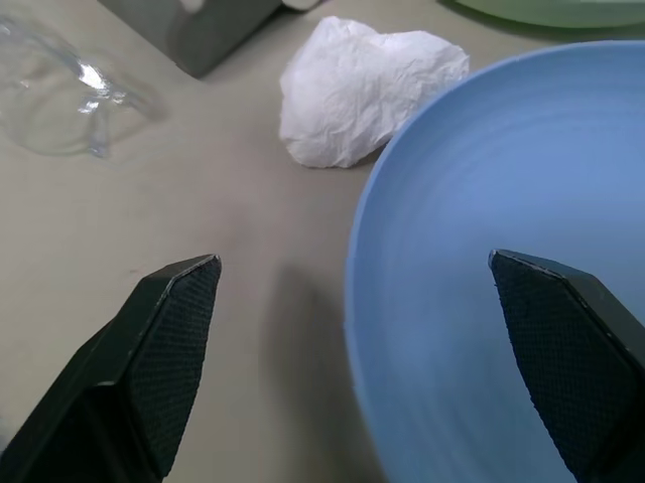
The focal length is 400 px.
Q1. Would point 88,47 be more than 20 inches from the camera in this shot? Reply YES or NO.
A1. NO

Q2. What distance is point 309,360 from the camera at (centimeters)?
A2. approx. 11.3 centimeters

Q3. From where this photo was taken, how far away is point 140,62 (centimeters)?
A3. approx. 18.0 centimeters

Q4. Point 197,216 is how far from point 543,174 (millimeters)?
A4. approx. 123 millimeters

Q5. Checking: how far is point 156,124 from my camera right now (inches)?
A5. approx. 6.4 inches

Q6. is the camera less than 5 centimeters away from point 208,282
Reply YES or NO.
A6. NO

